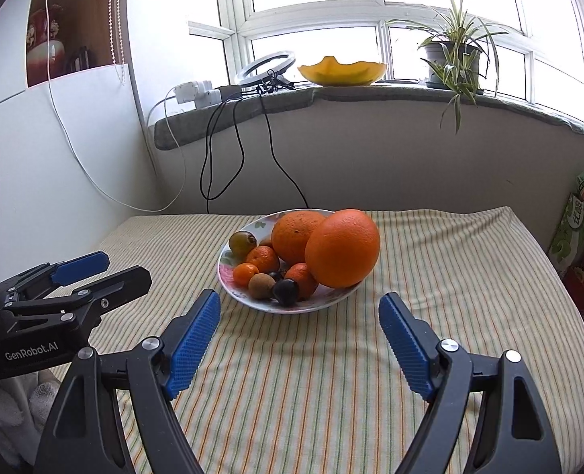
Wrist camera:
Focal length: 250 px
**Question:** What distance is the green-brown fruit @ (x=242, y=243) from the camera at?
**Answer:** Roughly 282 millimeters

**Question:** how far is it the green-brown fruit @ (x=242, y=243) to the brown kiwi @ (x=261, y=285)
**Answer:** Roughly 70 millimeters

**Question:** what depth is the dark plum @ (x=286, y=291) at
**Answer:** Roughly 219 millimeters

**Question:** Is point (x=495, y=309) nearer to the camera than point (x=352, y=38), or the other way round?
**Answer:** Point (x=495, y=309)

**Question:** Camera-to-brown kiwi @ (x=261, y=285) range?
**Answer:** Roughly 231 millimeters

**Question:** distance camera the plate @ (x=323, y=298)
**Answer:** Roughly 230 millimeters

**Question:** What's the distance from my viewpoint to point (x=268, y=235)?
**Answer:** Roughly 336 millimeters

